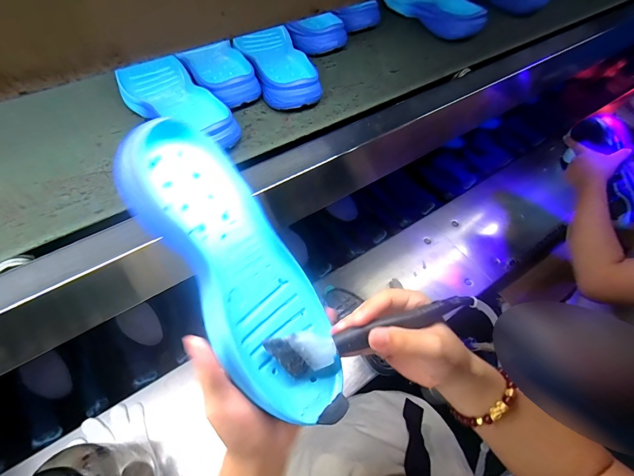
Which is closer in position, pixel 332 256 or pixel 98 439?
pixel 98 439

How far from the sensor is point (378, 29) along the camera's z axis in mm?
580

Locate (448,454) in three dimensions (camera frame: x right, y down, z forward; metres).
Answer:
(0.176, 0.292, 0.428)

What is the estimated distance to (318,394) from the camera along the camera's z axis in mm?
243

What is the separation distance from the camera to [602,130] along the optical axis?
757mm

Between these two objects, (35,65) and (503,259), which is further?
(503,259)

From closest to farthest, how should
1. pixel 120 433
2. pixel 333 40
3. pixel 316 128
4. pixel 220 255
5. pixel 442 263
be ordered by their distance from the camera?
pixel 220 255 → pixel 316 128 → pixel 333 40 → pixel 120 433 → pixel 442 263

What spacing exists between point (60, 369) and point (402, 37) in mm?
914

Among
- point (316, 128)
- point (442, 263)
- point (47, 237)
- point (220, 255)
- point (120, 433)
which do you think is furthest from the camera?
point (442, 263)

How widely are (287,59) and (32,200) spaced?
370mm

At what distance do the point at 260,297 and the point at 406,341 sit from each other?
11.8 centimetres

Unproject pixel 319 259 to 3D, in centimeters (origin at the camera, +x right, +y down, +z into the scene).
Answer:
(0.4, 5.7, 81.4)

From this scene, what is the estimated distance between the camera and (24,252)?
0.996 feet

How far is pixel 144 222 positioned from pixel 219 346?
10.6cm

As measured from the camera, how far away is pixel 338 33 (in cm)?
49.3

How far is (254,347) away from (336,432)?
282 millimetres

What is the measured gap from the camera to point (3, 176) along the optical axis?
1.133 feet

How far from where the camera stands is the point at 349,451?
15.87 inches

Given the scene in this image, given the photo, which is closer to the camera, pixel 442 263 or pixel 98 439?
pixel 98 439

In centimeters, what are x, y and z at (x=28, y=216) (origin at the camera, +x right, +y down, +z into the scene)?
(-30.0, -2.2, 31.9)

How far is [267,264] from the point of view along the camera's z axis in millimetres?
267

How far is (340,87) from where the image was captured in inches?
18.89

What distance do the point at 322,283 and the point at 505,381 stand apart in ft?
1.52
